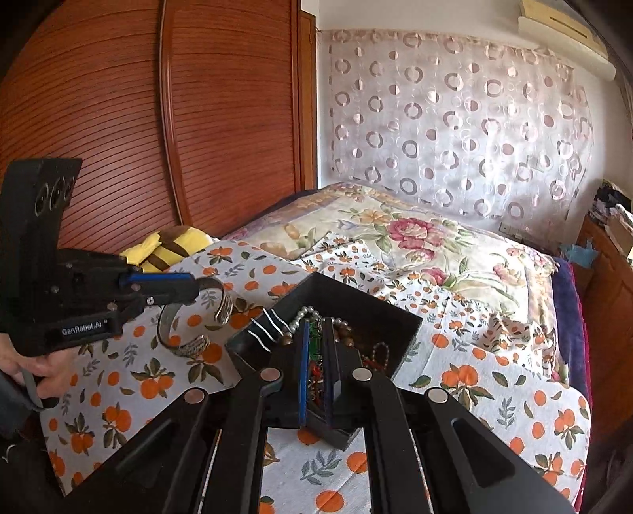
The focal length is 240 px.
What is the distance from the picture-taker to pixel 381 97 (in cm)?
157.0

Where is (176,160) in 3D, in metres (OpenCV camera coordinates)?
(-0.495, -0.379, 0.705)

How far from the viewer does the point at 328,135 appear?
6.653ft

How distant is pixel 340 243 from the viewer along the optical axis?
0.922m

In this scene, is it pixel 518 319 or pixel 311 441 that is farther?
pixel 518 319

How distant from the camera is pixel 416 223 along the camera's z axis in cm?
107.5

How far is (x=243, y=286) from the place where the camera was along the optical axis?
335mm

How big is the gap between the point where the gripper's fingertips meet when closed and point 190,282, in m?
0.099

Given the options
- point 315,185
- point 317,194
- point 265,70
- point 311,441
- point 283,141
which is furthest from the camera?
point 315,185

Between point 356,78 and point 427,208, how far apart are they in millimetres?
1271

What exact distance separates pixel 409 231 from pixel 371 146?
121.3cm

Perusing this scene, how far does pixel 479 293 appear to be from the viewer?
67.5 centimetres

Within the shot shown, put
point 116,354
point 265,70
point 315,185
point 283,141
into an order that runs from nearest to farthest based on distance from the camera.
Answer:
point 116,354 < point 265,70 < point 283,141 < point 315,185

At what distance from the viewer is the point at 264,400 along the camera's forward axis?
2.71 inches

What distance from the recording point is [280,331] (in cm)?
22.1

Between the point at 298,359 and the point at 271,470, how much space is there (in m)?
0.144

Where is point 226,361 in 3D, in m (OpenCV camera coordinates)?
(-0.094, 0.101, 0.233)

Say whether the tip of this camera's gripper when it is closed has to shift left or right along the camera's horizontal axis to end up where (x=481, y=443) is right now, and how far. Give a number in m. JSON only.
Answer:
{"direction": "right", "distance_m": 0.046}

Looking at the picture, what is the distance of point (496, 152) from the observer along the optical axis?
126.6 centimetres

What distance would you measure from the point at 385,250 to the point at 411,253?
0.104 m

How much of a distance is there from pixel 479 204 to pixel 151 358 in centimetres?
207.4

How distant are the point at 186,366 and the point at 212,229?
2.757ft

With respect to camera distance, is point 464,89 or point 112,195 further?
point 464,89

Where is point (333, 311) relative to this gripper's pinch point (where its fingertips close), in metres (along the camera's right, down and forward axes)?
(0.018, 0.012, 0.133)

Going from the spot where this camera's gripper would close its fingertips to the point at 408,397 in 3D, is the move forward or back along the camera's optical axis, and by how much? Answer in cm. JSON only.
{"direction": "back", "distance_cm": 5.9}

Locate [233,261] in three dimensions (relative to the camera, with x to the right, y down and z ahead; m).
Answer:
(-0.136, -0.009, 0.388)

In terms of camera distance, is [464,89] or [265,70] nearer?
[265,70]
